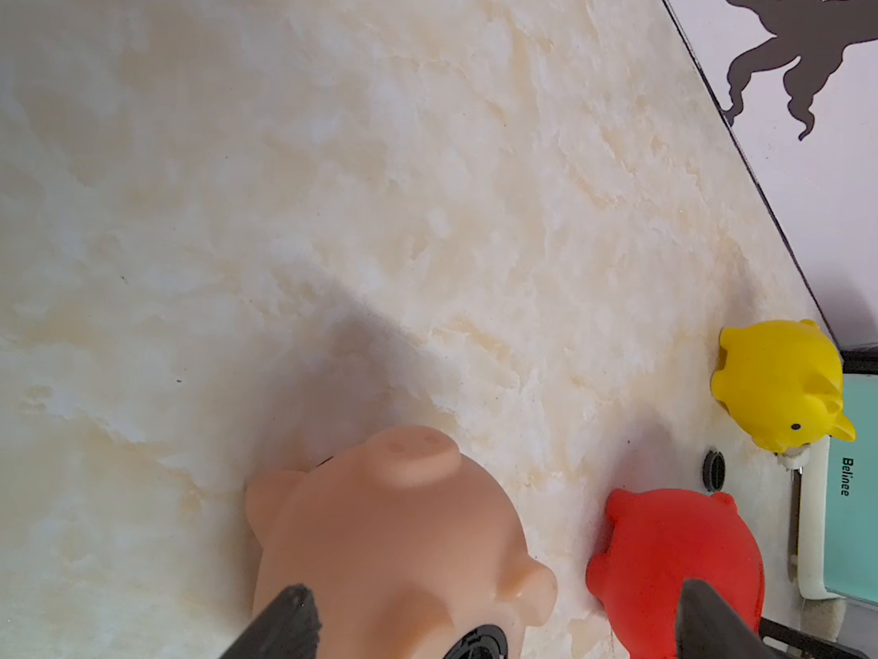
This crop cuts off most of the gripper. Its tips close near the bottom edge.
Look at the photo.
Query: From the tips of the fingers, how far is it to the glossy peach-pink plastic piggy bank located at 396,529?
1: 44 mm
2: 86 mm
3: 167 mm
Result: 2
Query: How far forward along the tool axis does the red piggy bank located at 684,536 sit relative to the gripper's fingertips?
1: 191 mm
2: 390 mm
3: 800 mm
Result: 1
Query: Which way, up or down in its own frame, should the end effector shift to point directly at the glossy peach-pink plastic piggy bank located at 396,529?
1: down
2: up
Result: 1
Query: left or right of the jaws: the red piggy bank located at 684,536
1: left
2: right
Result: 2
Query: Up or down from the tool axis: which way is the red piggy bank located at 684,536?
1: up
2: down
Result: 2
